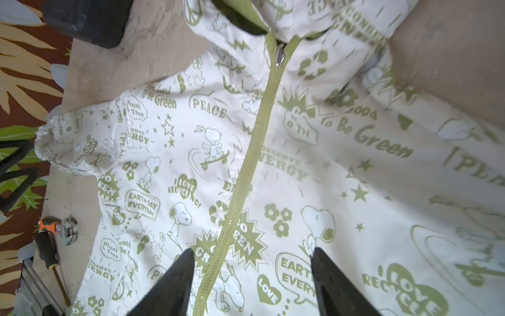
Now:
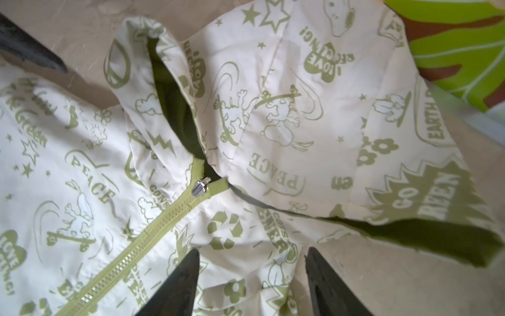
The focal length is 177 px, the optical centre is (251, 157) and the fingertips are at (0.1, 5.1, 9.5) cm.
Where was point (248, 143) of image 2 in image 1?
[299, 2]
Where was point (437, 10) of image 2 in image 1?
out of view
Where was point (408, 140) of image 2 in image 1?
out of view
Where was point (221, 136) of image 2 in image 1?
[276, 16]
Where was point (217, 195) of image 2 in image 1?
[295, 51]
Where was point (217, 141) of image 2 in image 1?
[275, 24]
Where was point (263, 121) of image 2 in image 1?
out of view
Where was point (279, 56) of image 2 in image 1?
out of view
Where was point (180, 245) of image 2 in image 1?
[286, 102]
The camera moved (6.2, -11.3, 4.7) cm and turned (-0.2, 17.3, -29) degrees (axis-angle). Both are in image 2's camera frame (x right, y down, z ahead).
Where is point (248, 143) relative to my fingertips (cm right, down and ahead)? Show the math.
Match in image 1: (299, 2)
Lens distortion: small, but non-square pixels can throw off triangulation
Depth by eye ≈ 15.4 cm
Right of the camera = (x - centre x) × depth / focal length = (248 - 251) × 15.4 / 177 = -0.3 cm
Down from the camera = (y - centre y) × depth / focal length = (143 - 157) × 15.4 / 177 = -1.2 cm
From the fingertips = (right, down, depth) - fingertips = (-0.3, -1.2, 15.4) - (0.1, 5.1, 9.5) = (-0.4, -6.3, 5.9) cm
Between the fingers? no
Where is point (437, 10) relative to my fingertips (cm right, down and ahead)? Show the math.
Match in image 1: out of view, so can't triangulate
Depth by eye ≈ 15.9 cm
Right of the camera ≈ 16.8 cm
Down from the camera ≈ -12.4 cm
From the fingertips = (right, down, depth) - fingertips = (16.8, -12.4, 15.9) - (0.1, 5.1, 9.5) = (16.7, -17.5, 6.4) cm
Between the fingers? no
